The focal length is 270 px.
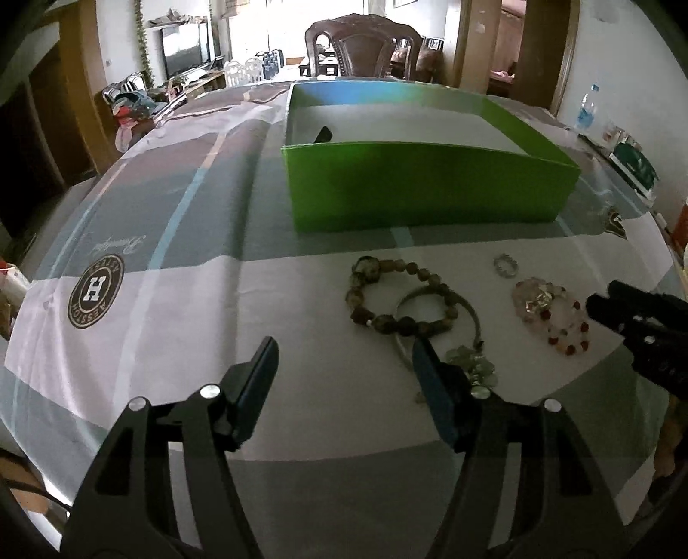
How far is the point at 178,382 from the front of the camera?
12.6cm

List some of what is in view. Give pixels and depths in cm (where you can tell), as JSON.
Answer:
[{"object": "bench", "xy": [172, 310], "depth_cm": 15.7}, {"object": "cord necklace", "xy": [467, 340]}, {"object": "dark bead bracelet", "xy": [398, 297]}, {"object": "green box", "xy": [426, 185], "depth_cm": 17.6}]

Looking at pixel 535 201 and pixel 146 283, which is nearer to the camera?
pixel 146 283

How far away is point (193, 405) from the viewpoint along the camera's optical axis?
6.4cm

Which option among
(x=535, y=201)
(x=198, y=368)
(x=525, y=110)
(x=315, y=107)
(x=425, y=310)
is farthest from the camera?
(x=525, y=110)

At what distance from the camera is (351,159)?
0.154 m

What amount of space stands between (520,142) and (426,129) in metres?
0.126

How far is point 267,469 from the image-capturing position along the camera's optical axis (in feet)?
0.335

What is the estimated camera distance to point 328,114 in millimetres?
292

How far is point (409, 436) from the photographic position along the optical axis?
0.378 ft

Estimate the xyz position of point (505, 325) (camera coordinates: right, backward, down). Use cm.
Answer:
(11.0, -15.4, 3.6)

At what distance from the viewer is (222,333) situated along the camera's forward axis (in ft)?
0.488

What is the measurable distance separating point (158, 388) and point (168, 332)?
4.0 cm

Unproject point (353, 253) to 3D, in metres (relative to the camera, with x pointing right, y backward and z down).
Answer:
(0.006, -0.190, -0.014)

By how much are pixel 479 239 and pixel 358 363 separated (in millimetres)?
147

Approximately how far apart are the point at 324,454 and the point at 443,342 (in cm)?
9.3

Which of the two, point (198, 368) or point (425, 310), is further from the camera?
point (425, 310)

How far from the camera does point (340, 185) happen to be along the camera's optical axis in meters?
0.169
